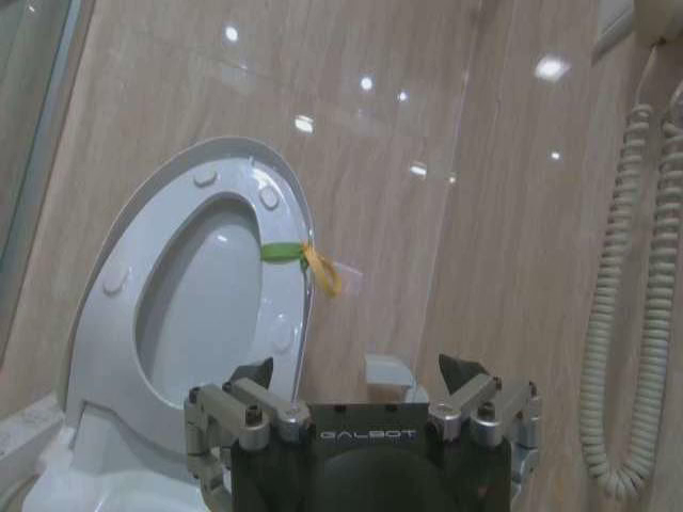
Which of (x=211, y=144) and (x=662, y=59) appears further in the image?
(x=211, y=144)

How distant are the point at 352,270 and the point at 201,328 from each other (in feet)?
1.36

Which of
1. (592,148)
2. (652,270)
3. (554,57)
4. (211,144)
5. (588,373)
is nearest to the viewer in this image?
(652,270)

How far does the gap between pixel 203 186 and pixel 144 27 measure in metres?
0.56

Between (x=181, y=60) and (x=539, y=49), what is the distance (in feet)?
2.91

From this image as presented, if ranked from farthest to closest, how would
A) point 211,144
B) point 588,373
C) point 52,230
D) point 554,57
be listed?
point 52,230 → point 211,144 → point 554,57 → point 588,373

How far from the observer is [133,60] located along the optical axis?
0.95m

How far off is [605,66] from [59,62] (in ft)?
3.94

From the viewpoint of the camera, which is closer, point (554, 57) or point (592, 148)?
point (592, 148)

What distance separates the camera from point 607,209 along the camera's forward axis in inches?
14.30

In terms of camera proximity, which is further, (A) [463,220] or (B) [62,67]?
(B) [62,67]

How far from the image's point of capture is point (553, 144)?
489 mm

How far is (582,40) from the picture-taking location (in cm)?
48.3

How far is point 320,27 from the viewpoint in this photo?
988 mm

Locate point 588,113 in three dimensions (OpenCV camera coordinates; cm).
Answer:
(30.4, -14.0, 42.7)

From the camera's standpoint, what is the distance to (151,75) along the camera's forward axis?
95.2 cm

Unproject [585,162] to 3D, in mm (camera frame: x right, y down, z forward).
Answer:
(287, -89, 409)

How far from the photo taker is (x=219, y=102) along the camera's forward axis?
959 mm

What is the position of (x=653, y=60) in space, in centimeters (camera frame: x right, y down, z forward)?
(31.3, -15.4, 34.7)

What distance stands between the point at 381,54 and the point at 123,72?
724 millimetres

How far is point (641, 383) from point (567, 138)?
295 millimetres

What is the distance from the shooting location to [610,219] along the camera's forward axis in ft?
1.13

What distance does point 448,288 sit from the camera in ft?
2.58
